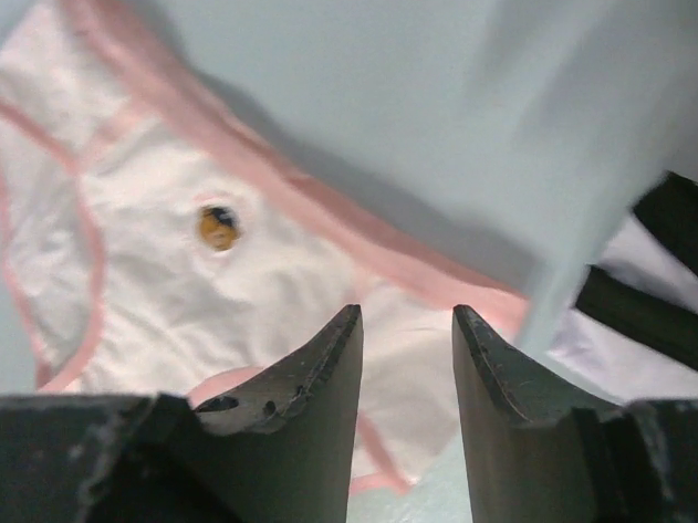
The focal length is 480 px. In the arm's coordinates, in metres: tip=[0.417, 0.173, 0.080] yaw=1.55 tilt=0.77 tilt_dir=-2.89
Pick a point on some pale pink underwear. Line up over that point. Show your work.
Pale pink underwear: at (188, 254)
Going straight down, the gripper lands at: (446, 276)
Gap right in the image ≈ -0.135 m
Gap up in the image ≈ 0.004 m
Image right, in the arm's axes = (cos(yaw), sin(yaw)) = (cos(1.55), sin(1.55)) = (0.021, 1.000)
Image up, in the arm's axes = (-sin(yaw), cos(yaw)) = (-1.000, 0.021)
Move = gap right × image right + gap up × image up = -0.135 × (0.021, 1.000) + 0.004 × (-1.000, 0.021) = (-0.007, -0.135) m
Target = tip + move = (0.417, 0.173) + (-0.007, -0.135) = (0.410, 0.038) m
Distance to move = √((-0.007)² + (-0.135)²) = 0.135 m
Lined up already (within 0.02 m)? 0.135 ≥ 0.02, so no
